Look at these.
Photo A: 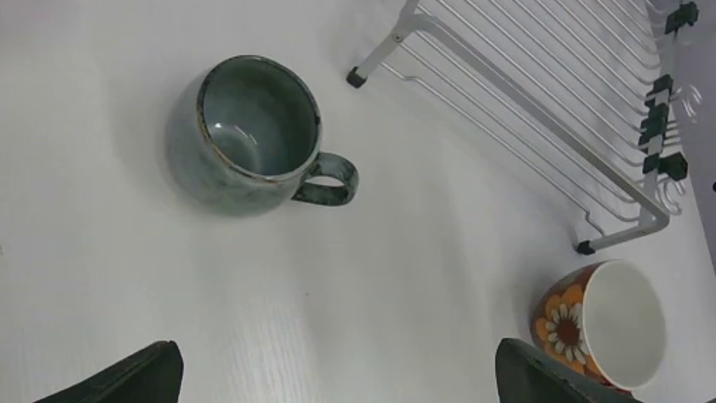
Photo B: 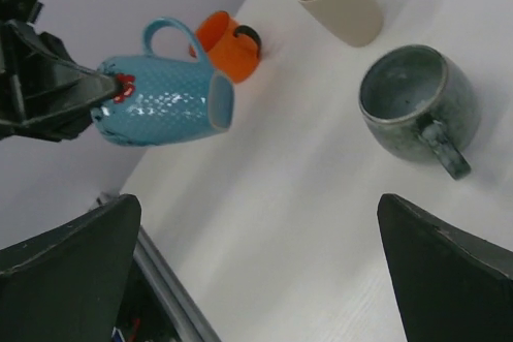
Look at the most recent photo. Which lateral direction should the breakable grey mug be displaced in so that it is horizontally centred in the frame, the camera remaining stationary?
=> left
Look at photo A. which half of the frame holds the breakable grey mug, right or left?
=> left
